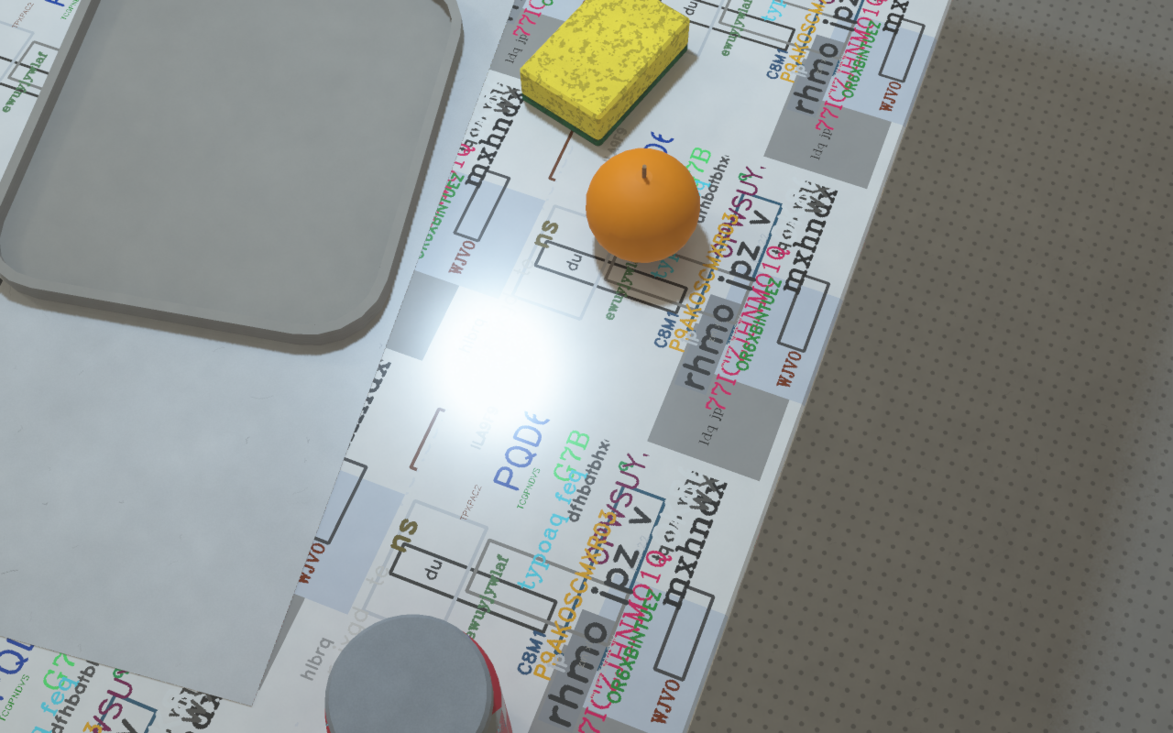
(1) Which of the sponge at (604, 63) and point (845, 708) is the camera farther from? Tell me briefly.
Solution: I'd go with point (845, 708).
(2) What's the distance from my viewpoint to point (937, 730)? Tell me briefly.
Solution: Around 1489 millimeters.
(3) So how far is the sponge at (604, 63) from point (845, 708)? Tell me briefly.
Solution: Just about 849 millimeters.
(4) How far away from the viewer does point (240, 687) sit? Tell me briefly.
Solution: Maybe 760 millimeters.
